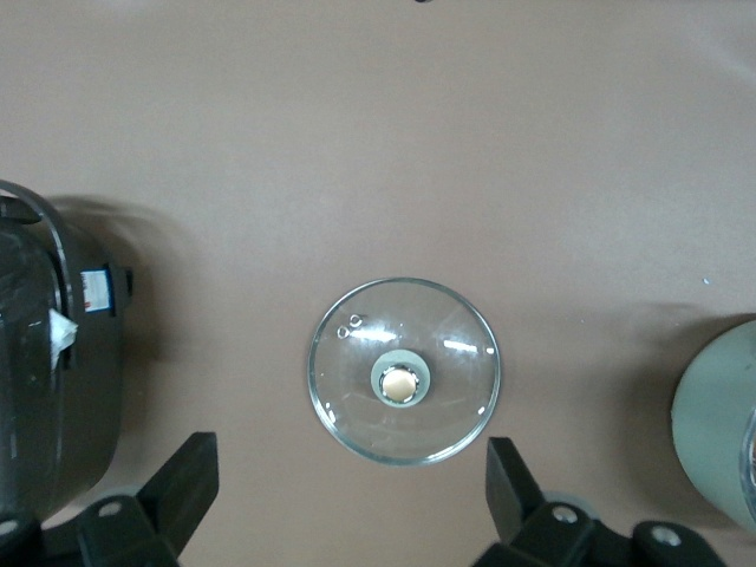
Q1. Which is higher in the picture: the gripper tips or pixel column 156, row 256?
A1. Pixel column 156, row 256 is higher in the picture.

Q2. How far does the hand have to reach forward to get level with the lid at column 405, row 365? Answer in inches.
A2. 14.9 inches more.

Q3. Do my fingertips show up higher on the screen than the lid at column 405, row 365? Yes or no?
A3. No.

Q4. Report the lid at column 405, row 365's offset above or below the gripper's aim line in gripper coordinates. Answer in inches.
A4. Move 2.5 inches down.

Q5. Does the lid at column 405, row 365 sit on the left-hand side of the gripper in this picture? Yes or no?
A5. No

